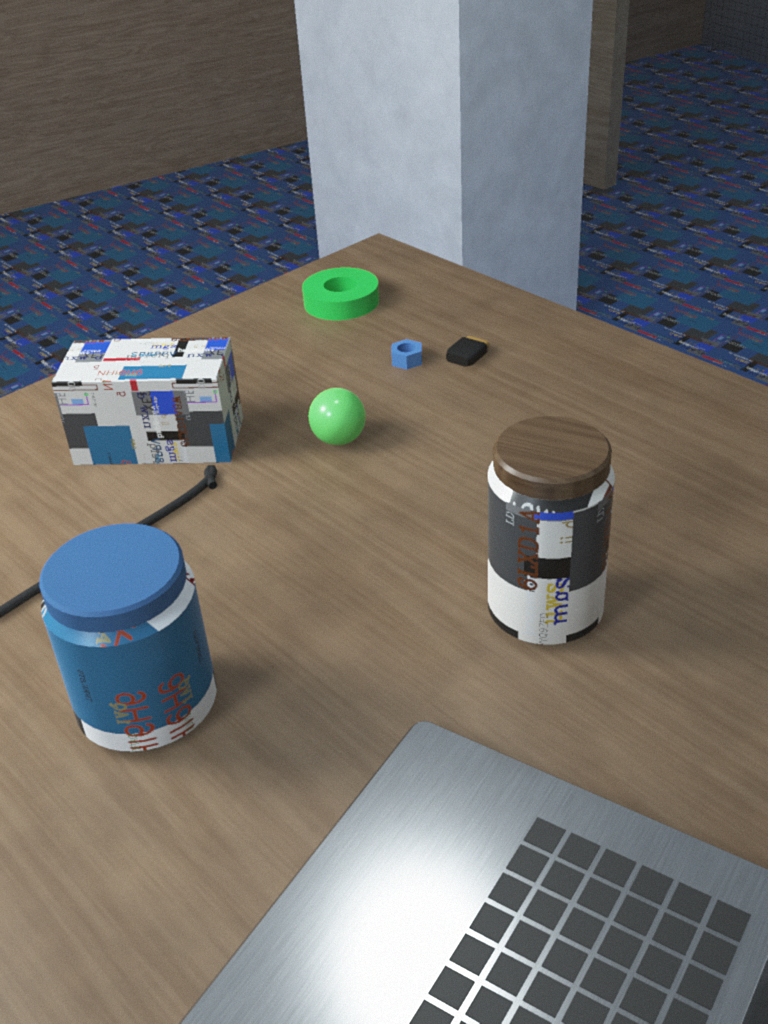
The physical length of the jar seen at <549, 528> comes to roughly 14 cm.
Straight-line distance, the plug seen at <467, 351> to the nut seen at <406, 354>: 5 cm.
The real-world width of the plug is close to 3 cm.
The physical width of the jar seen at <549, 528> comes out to 7 cm.
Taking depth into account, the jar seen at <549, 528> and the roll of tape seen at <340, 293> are 49 cm apart.
